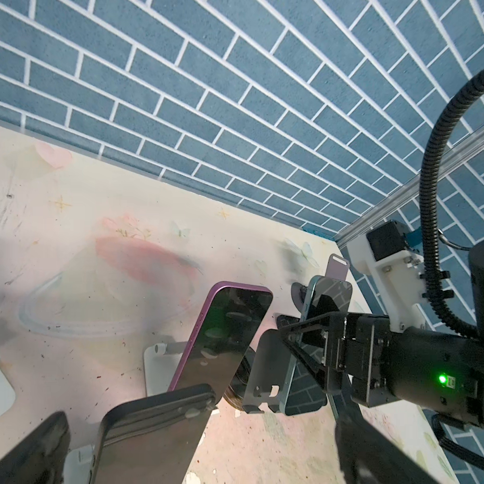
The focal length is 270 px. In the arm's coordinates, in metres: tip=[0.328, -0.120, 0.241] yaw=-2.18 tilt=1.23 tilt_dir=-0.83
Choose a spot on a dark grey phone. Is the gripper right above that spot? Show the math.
Dark grey phone: at (150, 432)
Where the gripper would land: (128, 443)
Error right in the image ≈ 0.012 m
Error up in the image ≈ 0.005 m
Image right, in the arm's axes = (cos(yaw), sin(yaw)) = (cos(-2.18), sin(-2.18)) = (-0.572, -0.820)
Image up, in the arm's axes = (-sin(yaw), cos(yaw)) = (0.820, -0.572)
Move = error right * image right + error up * image up = 0.012 * (-0.572, -0.820) + 0.005 * (0.820, -0.572) = (-0.003, -0.013) m
New position = tip + move = (0.328, -0.120) + (-0.003, -0.013) = (0.325, -0.133) m
Distance to move = sqrt((-0.003)^2 + (-0.013)^2) = 0.013 m
Lined up (within 0.02 m)? 0.013 < 0.02, so yes
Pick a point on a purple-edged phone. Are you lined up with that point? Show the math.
Purple-edged phone: at (233, 311)
Where the gripper would land: (128, 443)
Error right in the image ≈ 0.081 m
Error up in the image ≈ 0.099 m
Image right, in the arm's axes = (cos(yaw), sin(yaw)) = (cos(-2.18), sin(-2.18)) = (-0.572, -0.820)
Image up, in the arm's axes = (-sin(yaw), cos(yaw)) = (0.820, -0.572)
Move = error right * image right + error up * image up = 0.081 * (-0.572, -0.820) + 0.099 * (0.820, -0.572) = (0.035, -0.123) m
New position = tip + move = (0.328, -0.120) + (0.035, -0.123) = (0.363, -0.243) m
Distance to move = sqrt(0.035^2 + (-0.123)^2) = 0.128 m
Lined up (within 0.02 m)? 0.128 >= 0.02, so no
